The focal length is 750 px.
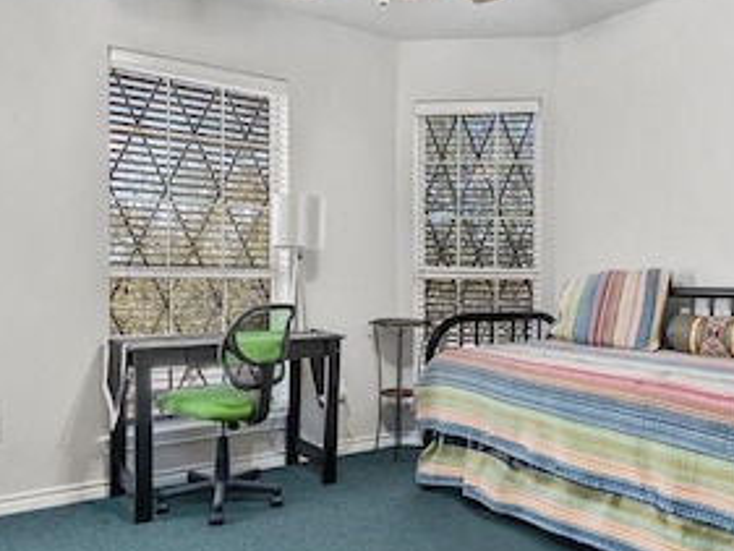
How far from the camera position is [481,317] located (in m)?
3.74

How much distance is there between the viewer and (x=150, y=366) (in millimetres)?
3235

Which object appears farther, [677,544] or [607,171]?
[607,171]

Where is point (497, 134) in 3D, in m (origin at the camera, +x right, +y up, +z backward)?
(0.78, 0.82, -4.34)

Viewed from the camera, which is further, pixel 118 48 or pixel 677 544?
pixel 118 48

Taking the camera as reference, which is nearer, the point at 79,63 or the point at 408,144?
the point at 79,63

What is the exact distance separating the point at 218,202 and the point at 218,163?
197 millimetres

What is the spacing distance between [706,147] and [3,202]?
3156 millimetres

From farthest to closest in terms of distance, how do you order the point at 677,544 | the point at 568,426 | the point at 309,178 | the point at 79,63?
the point at 309,178 → the point at 79,63 → the point at 568,426 → the point at 677,544

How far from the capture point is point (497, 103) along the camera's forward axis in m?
4.29

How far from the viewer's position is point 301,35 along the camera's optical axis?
4075mm

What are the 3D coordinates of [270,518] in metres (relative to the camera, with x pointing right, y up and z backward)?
(-0.39, -1.00, -3.11)

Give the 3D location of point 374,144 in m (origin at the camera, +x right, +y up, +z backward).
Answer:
(0.06, 0.75, -4.32)

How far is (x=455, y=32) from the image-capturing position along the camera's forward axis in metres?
4.25

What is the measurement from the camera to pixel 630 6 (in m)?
3.79

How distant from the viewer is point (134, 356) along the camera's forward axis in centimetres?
321

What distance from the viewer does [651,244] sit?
12.2ft

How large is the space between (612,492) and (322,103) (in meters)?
2.59

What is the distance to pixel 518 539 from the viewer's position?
2.81m

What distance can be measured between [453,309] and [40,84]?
2.40 meters

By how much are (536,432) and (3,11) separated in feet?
9.15

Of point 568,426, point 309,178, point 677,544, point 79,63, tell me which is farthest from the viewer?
point 309,178

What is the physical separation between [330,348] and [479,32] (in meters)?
2.00
